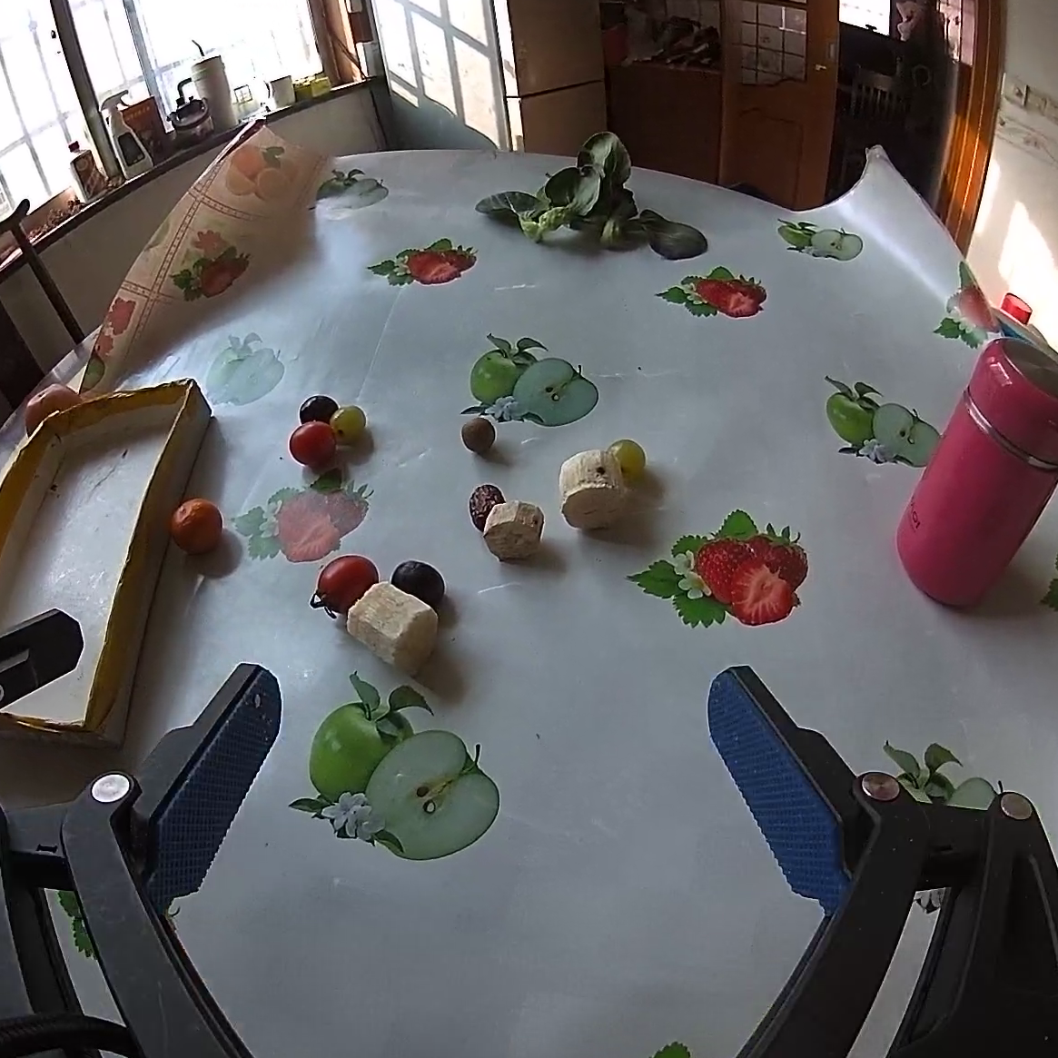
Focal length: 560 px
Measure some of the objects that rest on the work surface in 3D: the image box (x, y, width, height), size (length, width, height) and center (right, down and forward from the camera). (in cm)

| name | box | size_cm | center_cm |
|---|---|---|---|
| beige food chunk | [346, 582, 93, 93] | [3.7, 3.1, 2.9] | [-6.2, 5.0, 25.7] |
| beige food chunk | [559, 450, 69, 80] | [3.3, 2.5, 3.5] | [3.4, -1.8, 29.7] |
| beige food chunk | [483, 501, 61, 59] | [3.0, 1.7, 2.4] | [-0.7, 0.2, 29.2] |

